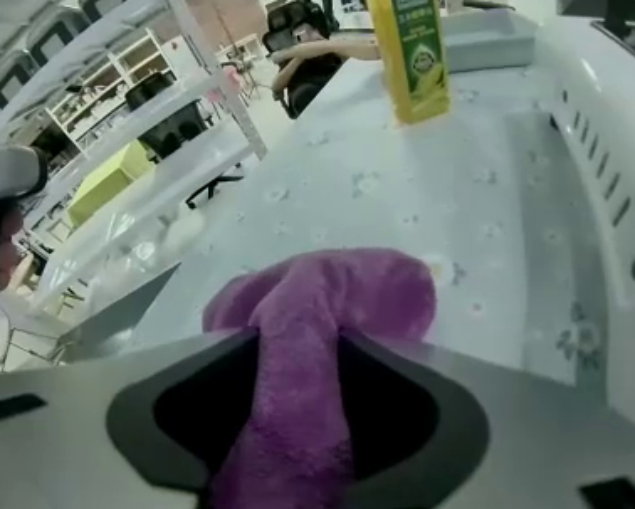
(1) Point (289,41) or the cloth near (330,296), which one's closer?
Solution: The cloth near (330,296)
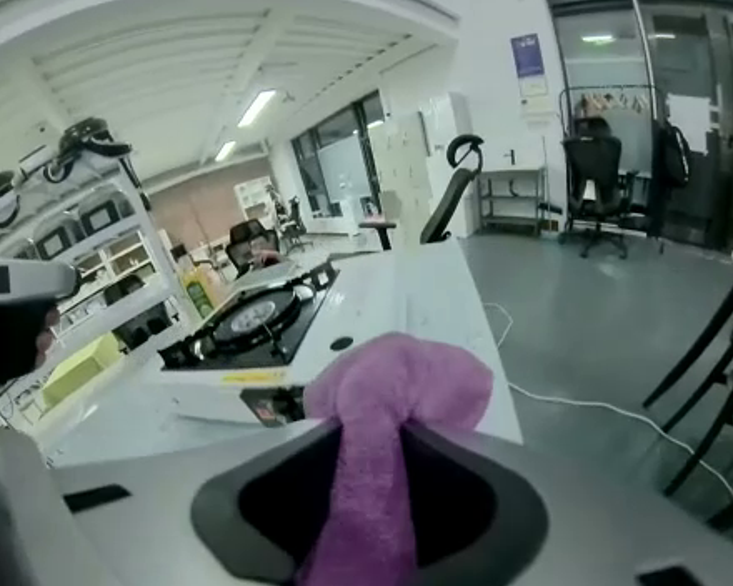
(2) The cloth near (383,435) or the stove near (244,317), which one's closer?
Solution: The cloth
